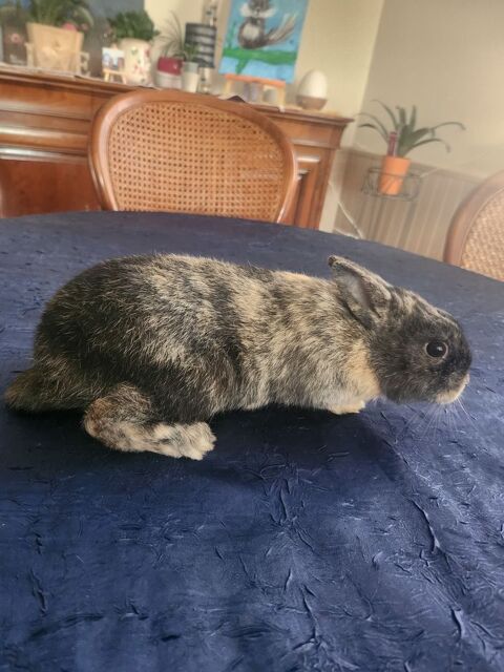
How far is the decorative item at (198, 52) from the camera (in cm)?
171.5
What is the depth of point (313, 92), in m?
1.847
